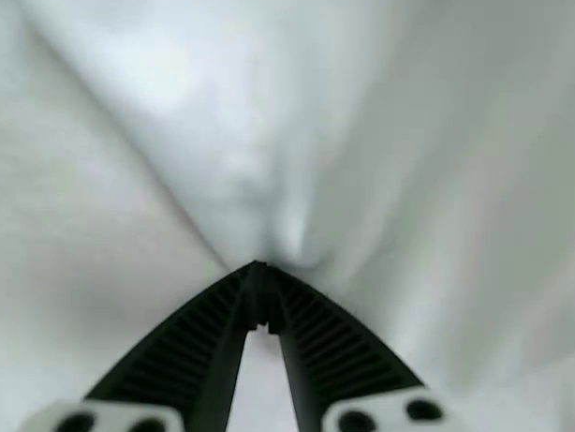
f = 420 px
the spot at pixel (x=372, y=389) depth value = 9.2cm.
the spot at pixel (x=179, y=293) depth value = 13.0cm.
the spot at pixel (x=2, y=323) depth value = 13.2cm.
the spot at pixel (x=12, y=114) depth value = 11.2cm.
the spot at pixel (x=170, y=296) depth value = 13.0cm.
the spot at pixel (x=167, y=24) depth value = 11.1cm.
